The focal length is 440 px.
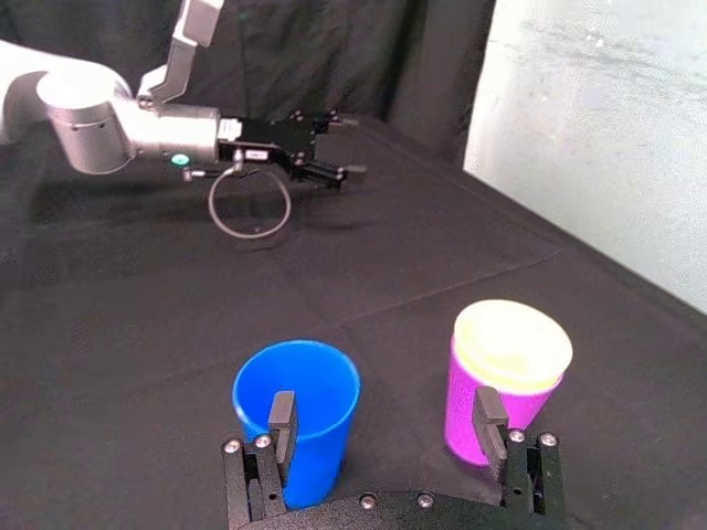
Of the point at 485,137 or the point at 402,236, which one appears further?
the point at 485,137

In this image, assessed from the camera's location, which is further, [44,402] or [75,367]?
[75,367]

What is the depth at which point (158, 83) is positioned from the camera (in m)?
0.376

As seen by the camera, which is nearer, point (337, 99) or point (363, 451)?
point (363, 451)

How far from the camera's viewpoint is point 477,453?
269 mm

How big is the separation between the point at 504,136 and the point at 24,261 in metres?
0.887

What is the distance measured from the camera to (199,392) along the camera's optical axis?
0.312 meters

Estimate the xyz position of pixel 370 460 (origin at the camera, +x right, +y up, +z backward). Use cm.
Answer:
(0.8, -12.1, -27.7)

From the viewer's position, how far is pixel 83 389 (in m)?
0.309

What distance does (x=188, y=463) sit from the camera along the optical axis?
0.880ft

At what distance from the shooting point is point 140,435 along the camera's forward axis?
28.2 centimetres

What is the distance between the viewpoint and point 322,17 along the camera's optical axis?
777 millimetres

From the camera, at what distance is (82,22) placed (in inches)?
26.24

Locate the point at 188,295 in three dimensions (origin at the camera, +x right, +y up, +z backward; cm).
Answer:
(-15.7, -2.2, -40.1)

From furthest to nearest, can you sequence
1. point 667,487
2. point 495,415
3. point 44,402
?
1. point 44,402
2. point 667,487
3. point 495,415

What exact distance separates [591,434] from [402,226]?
306mm

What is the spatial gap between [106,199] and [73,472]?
15.27 inches

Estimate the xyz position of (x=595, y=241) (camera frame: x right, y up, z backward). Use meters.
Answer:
(0.441, 0.057, -0.802)

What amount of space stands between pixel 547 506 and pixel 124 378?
0.972 ft

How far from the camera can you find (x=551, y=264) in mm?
479

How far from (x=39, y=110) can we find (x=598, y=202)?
0.827 meters

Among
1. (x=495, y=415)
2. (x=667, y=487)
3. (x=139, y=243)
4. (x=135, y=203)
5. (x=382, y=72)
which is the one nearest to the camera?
(x=495, y=415)

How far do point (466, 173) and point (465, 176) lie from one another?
12 millimetres
